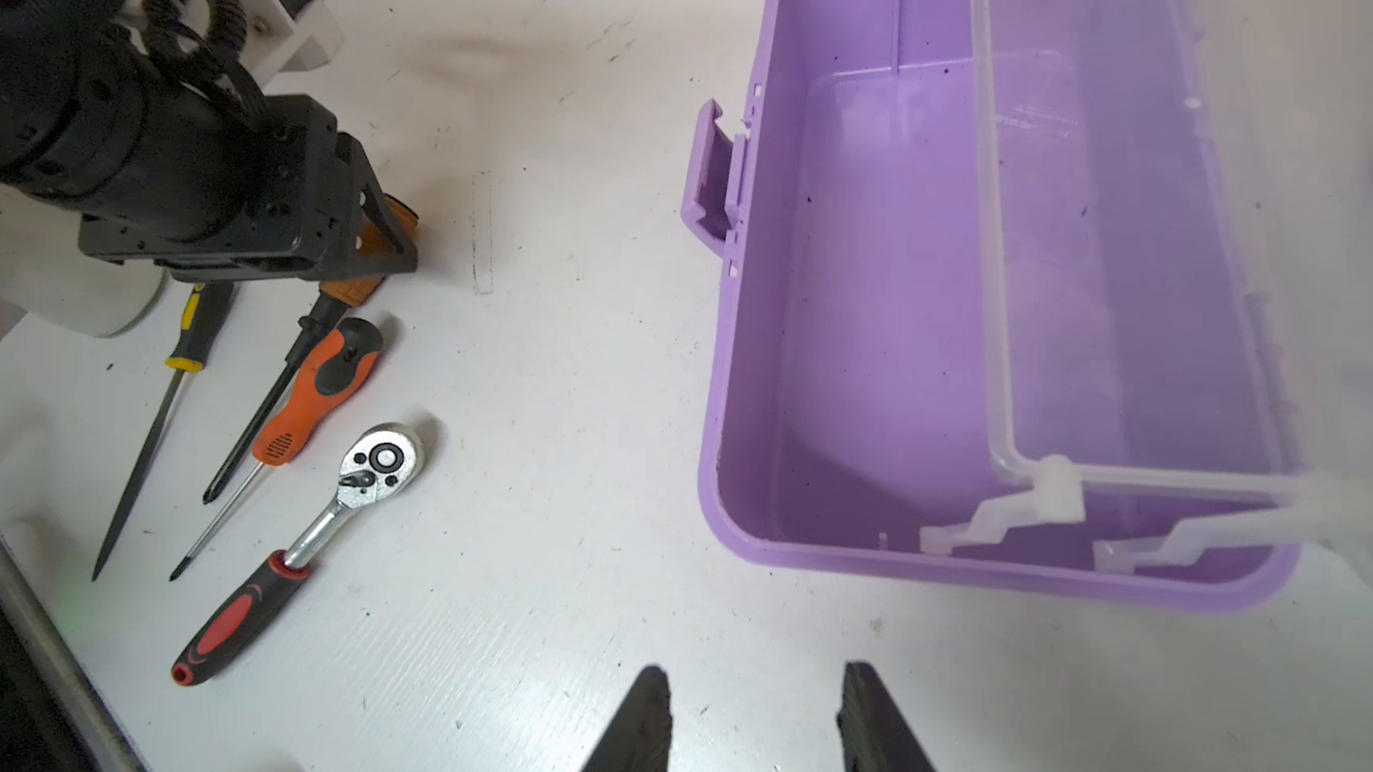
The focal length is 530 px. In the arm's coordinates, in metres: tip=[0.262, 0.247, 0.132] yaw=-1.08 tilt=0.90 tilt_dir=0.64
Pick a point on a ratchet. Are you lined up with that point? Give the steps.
Ratchet: at (317, 525)
Going straight down, the gripper lands at: (806, 669)
Offset right in the picture ≈ -0.233 m
Offset up in the picture ≈ 0.058 m
Picture right, in the arm's axes = (cos(yaw), sin(yaw)) = (cos(-1.08), sin(-1.08)) = (0.471, -0.882)
Picture up, in the arm's axes = (-sin(yaw), cos(yaw)) = (0.882, 0.471)
Move = offset right * picture right + offset up * picture up = -0.233 * (0.471, -0.882) + 0.058 * (0.882, 0.471) = (-0.059, 0.233) m
New position = tip + move = (0.262, 0.247) + (-0.059, 0.233) = (0.203, 0.480) m
Distance to move = sqrt((-0.059)^2 + 0.233^2) = 0.240 m
Lined up (within 0.02 m)? 0.240 >= 0.02, so no
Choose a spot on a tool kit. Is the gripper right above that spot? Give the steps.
Tool kit: at (879, 300)
Going straight down, the gripper lands at: (806, 669)
Offset right in the picture ≈ 0.042 m
Offset up in the picture ≈ 0.147 m
Picture right, in the arm's axes = (cos(yaw), sin(yaw)) = (cos(-1.08), sin(-1.08)) = (0.471, -0.882)
Picture up, in the arm's axes = (-sin(yaw), cos(yaw)) = (0.882, 0.471)
Move = offset right * picture right + offset up * picture up = 0.042 * (0.471, -0.882) + 0.147 * (0.882, 0.471) = (0.149, 0.032) m
New position = tip + move = (0.262, 0.247) + (0.149, 0.032) = (0.411, 0.279) m
Distance to move = sqrt(0.149^2 + 0.032^2) = 0.152 m
Lined up (within 0.02 m)? 0.152 >= 0.02, so no
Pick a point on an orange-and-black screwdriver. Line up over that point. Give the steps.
Orange-and-black screwdriver: at (321, 391)
Going straight down, the gripper lands at: (806, 669)
Offset right in the picture ≈ -0.251 m
Offset up in the picture ≈ 0.124 m
Picture right, in the arm's axes = (cos(yaw), sin(yaw)) = (cos(-1.08), sin(-1.08)) = (0.471, -0.882)
Picture up, in the arm's axes = (-sin(yaw), cos(yaw)) = (0.882, 0.471)
Move = offset right * picture right + offset up * picture up = -0.251 * (0.471, -0.882) + 0.124 * (0.882, 0.471) = (-0.009, 0.280) m
New position = tip + move = (0.262, 0.247) + (-0.009, 0.280) = (0.253, 0.527) m
Distance to move = sqrt((-0.009)^2 + 0.280^2) = 0.280 m
Lined up before the move (within 0.02 m)? 0.280 >= 0.02, so no
